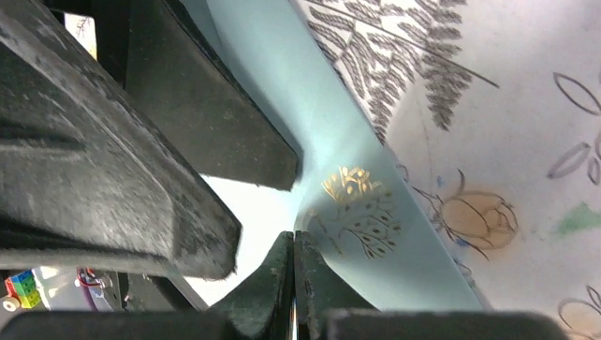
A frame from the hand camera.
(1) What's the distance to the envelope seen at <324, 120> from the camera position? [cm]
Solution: 12.7 cm.
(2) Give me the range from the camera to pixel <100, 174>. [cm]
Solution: 7.6 cm.
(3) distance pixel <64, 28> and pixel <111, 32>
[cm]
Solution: 7.3 cm.
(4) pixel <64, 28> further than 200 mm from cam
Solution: No.
